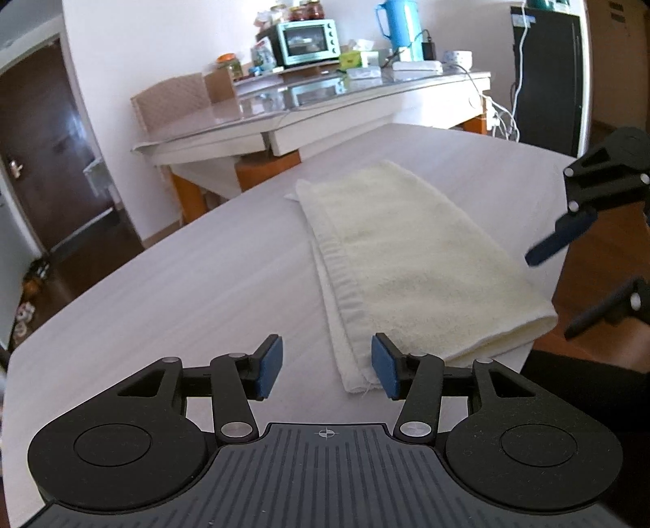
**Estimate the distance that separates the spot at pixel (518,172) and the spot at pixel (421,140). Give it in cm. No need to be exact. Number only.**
19

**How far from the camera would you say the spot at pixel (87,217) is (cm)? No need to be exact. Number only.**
236

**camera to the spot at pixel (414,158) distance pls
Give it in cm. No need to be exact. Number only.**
40

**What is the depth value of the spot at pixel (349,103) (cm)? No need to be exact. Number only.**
46

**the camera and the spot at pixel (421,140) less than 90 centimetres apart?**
yes

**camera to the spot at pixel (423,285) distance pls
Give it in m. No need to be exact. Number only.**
0.20

